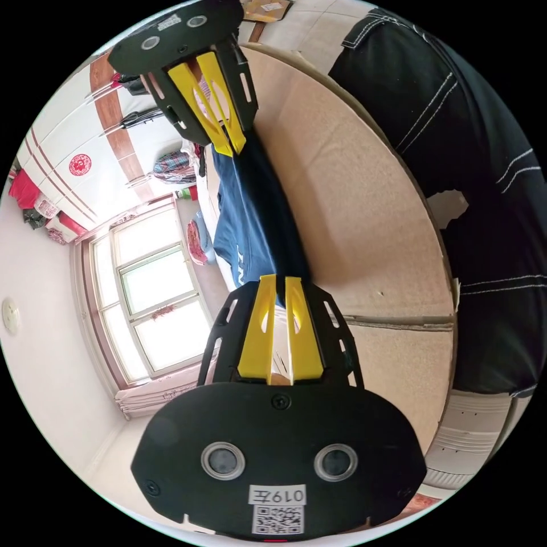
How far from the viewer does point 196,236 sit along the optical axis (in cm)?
245.4

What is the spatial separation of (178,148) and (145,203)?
1768mm

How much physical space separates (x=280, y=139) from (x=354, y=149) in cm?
13.0

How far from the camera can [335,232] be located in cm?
18.6

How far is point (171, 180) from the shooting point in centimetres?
220.2

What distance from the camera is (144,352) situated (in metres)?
2.59

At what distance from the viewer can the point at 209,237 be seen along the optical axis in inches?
95.82

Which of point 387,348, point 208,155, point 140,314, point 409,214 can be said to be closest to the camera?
point 409,214

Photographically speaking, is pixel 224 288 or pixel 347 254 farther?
pixel 224 288

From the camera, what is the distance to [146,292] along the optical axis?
287.3cm

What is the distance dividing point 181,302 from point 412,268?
371.1 cm

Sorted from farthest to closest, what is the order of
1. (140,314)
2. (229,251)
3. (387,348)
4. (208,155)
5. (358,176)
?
(140,314), (208,155), (229,251), (387,348), (358,176)

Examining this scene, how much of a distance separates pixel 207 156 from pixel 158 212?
369.1 cm

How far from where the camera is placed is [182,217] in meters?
3.12

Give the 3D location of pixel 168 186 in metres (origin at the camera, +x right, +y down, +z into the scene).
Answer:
(-2.171, -1.822, 2.455)

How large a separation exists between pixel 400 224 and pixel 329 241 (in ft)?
0.32

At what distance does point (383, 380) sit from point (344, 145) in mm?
309

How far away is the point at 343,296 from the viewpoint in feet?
0.71

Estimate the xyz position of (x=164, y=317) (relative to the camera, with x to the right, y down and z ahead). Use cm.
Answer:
(-245.5, 85.4, 292.5)

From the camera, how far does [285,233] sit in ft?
0.77

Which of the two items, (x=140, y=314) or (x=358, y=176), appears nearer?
(x=358, y=176)

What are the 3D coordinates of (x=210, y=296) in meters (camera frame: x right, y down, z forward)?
(-1.339, 0.362, 3.025)

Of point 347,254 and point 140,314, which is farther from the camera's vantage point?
point 140,314
